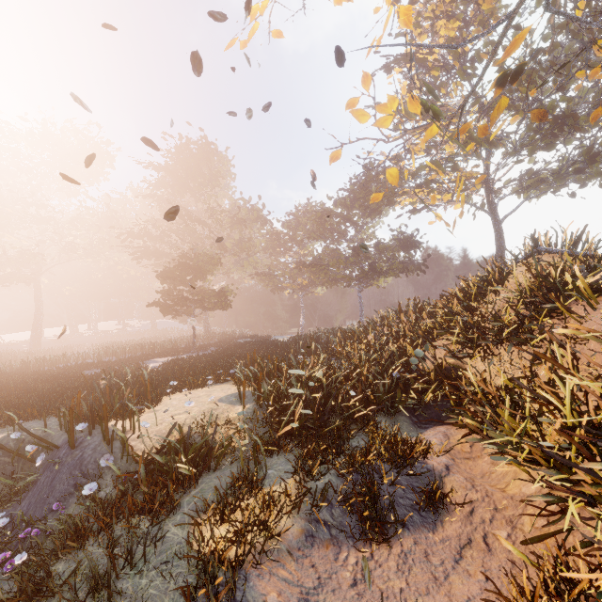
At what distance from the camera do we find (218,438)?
804cm

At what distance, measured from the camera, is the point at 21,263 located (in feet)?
132

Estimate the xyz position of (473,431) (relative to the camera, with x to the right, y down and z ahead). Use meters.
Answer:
(3.69, 2.79, 6.44)

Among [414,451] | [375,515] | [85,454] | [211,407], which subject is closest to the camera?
[375,515]

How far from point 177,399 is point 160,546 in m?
6.37

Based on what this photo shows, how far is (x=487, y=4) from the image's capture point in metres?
23.1

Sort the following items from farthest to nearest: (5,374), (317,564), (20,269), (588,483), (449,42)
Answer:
1. (20,269)
2. (449,42)
3. (5,374)
4. (317,564)
5. (588,483)

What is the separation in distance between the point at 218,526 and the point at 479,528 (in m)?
4.18

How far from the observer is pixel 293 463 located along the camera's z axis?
672cm

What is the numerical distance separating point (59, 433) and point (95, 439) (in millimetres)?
1636

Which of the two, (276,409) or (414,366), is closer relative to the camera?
(276,409)

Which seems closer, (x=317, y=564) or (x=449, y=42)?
(x=317, y=564)

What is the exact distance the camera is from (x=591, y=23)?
8.77 metres

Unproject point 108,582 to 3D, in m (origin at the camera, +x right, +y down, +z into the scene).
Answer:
(-2.39, 3.50, 3.74)

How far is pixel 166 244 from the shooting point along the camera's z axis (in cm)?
4053

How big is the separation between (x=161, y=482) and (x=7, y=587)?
7.56 ft

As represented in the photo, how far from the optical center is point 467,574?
4207mm

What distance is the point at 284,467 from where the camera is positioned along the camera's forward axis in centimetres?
655

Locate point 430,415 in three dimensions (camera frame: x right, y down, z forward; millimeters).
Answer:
(3948, 3488, 9188)

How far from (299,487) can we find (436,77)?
34849 millimetres

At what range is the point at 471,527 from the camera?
4.84 meters

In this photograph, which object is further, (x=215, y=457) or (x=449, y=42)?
(x=449, y=42)

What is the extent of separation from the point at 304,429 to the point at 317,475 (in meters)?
1.97
